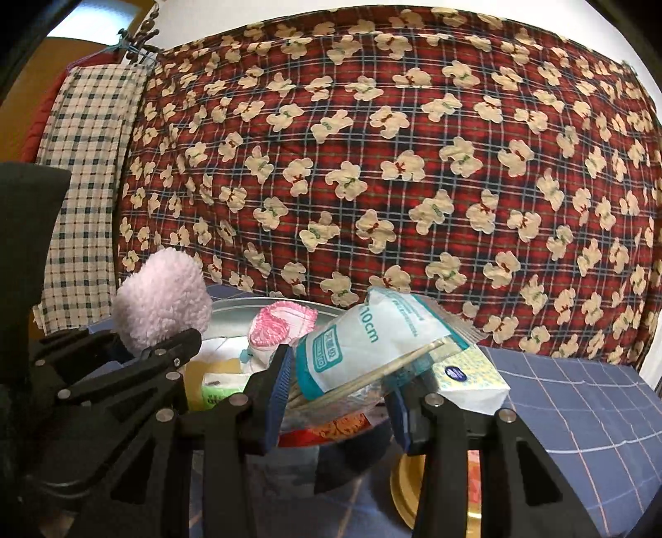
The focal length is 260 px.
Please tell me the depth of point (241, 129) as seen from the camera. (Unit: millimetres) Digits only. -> 455
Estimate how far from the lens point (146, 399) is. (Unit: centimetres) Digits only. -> 7.3
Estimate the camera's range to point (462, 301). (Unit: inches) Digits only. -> 16.8
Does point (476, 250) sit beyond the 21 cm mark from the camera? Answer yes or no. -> yes
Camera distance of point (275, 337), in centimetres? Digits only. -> 19.8
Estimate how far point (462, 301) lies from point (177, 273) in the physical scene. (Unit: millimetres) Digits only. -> 446
